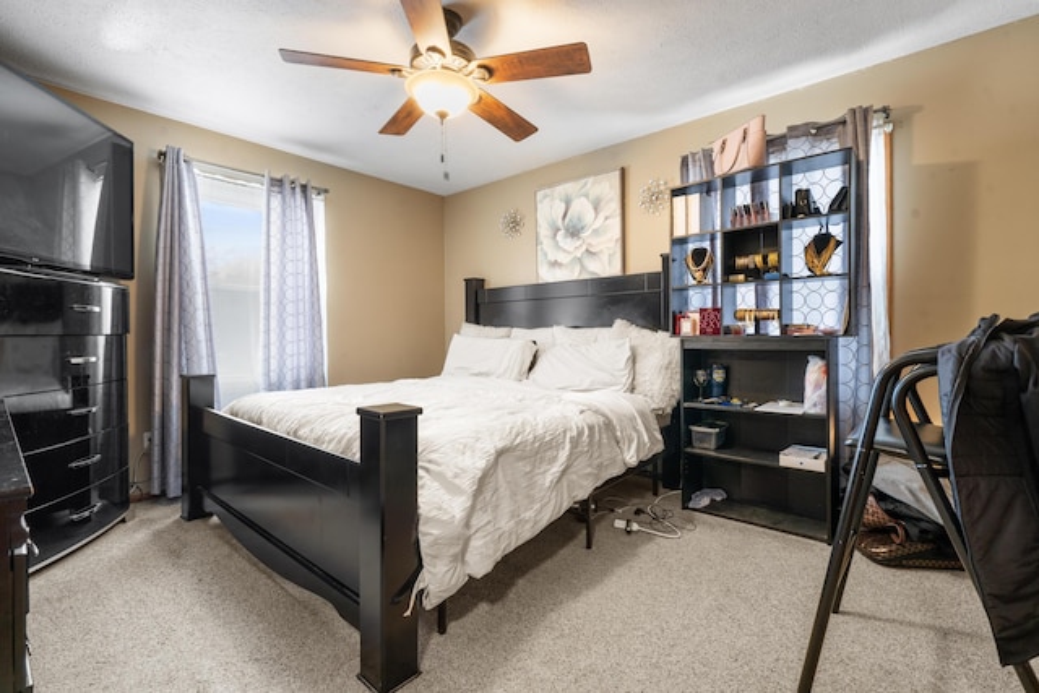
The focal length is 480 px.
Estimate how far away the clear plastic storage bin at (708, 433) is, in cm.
286.3
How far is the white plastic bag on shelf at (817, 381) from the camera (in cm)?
242.4
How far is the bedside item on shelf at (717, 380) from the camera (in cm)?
294.7
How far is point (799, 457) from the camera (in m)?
2.488
